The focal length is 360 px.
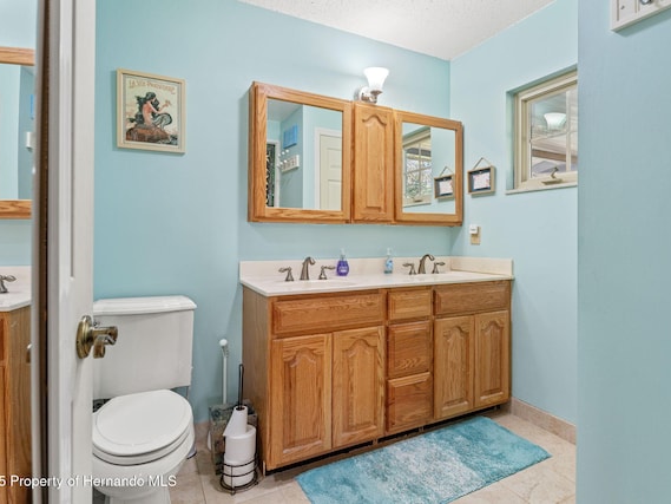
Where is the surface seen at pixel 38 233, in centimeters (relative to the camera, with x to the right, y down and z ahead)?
(-40, -3, 50)

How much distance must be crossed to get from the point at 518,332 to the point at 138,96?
269 cm

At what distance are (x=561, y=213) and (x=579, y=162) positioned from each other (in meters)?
1.42

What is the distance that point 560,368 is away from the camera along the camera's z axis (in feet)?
7.08

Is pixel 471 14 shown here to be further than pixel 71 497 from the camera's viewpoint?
Yes

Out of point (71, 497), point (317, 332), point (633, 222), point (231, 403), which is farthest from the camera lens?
point (231, 403)

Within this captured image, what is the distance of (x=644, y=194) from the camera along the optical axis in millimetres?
797

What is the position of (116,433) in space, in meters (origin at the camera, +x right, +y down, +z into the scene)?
(-0.80, 0.67, 1.35)

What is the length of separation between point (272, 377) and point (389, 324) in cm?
69

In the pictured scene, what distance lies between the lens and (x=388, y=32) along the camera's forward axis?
250cm

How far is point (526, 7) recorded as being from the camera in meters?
2.24

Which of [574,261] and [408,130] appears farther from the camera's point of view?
[408,130]

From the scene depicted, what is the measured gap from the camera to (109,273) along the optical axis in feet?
6.29

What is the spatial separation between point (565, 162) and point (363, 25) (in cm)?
156

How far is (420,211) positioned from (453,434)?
1470 millimetres

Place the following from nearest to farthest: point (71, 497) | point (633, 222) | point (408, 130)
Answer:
point (71, 497), point (633, 222), point (408, 130)

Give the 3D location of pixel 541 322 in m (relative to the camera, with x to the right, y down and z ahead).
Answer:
(1.29, 0.44, 2.26)

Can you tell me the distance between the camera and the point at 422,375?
210cm

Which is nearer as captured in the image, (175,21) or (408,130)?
(175,21)

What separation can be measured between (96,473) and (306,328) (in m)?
0.94

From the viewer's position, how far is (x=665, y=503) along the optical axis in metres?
0.77

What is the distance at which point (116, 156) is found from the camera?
76.3 inches

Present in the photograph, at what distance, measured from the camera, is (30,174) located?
50cm
